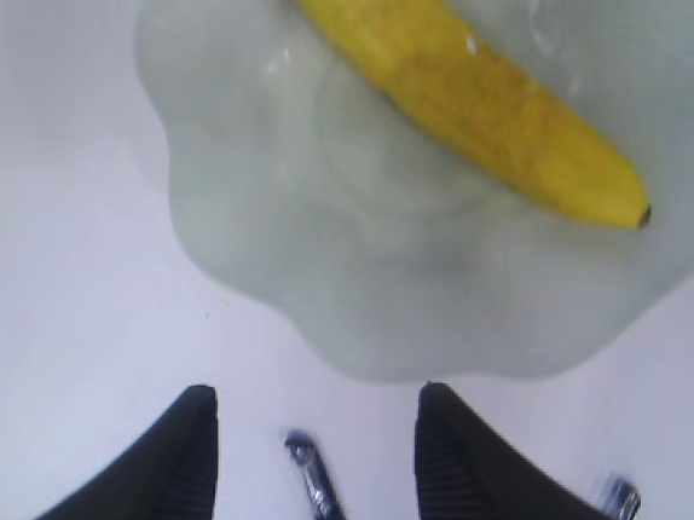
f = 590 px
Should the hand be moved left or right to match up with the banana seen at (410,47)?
right

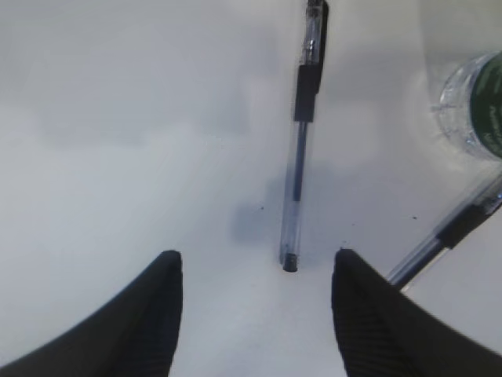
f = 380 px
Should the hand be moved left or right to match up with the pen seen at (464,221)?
right

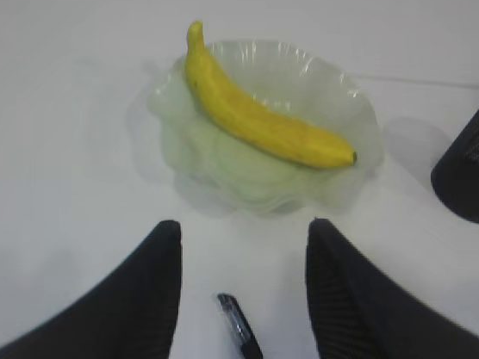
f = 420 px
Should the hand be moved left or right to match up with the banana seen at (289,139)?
right

